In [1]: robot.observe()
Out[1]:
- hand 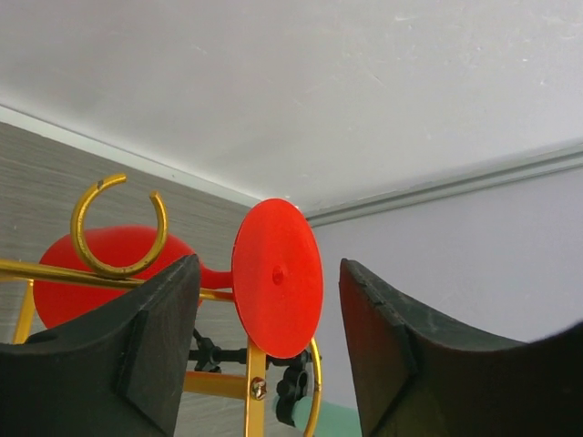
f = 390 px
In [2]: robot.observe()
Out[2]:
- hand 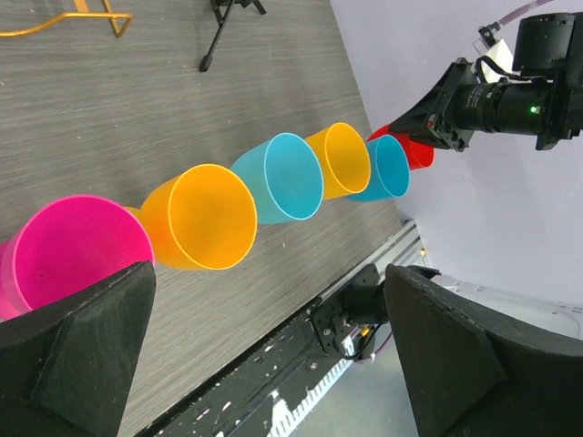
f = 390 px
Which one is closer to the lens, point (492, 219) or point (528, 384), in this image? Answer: point (528, 384)
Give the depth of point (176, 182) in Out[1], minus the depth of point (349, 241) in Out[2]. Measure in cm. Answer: -11.7
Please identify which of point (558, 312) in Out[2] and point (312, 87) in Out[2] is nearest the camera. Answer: point (558, 312) in Out[2]
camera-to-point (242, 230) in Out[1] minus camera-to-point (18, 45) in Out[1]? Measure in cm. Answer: -17.6
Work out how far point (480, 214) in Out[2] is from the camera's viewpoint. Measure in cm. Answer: 78.9
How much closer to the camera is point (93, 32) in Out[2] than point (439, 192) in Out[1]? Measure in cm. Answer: 30.4
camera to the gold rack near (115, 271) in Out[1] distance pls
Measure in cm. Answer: 13.1
